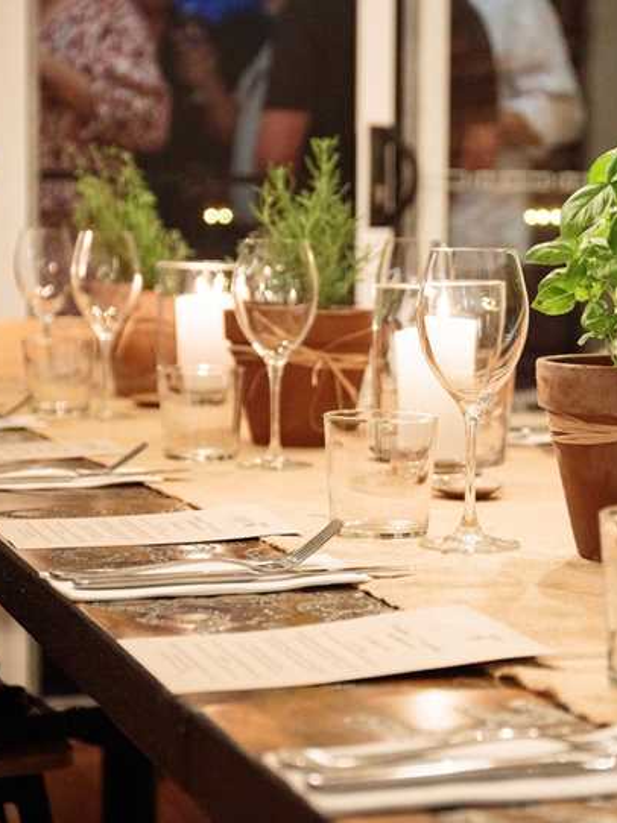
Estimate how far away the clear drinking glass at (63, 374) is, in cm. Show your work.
Edge pixels: (59, 332), (59, 415)
Actual size: about 11.8 cm
Apparent size = 415 - 332 = 83 px
Focal length: about 1910 px
Depth = focal length * actual size / apparent size = 1910 * 11.8 / 83 = 271.5 cm
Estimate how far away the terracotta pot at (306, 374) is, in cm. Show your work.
Edge pixels: (225, 333), (372, 333)
Actual size: about 18.0 cm
Apparent size = 372 - 225 = 147 px
Depth = focal length * actual size / apparent size = 1910 * 18.0 / 147 = 233.9 cm
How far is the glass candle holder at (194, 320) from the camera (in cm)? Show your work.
Edge pixels: (194, 260), (194, 367)
Actual size: about 13.7 cm
Apparent size = 367 - 260 = 107 px
Depth = focal length * actual size / apparent size = 1910 * 13.7 / 107 = 244.6 cm
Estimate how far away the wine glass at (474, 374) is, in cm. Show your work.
Edge pixels: (470, 247), (470, 553)
Actual size: about 25.3 cm
Apparent size = 553 - 247 = 306 px
Depth = focal length * actual size / apparent size = 1910 * 25.3 / 306 = 157.9 cm
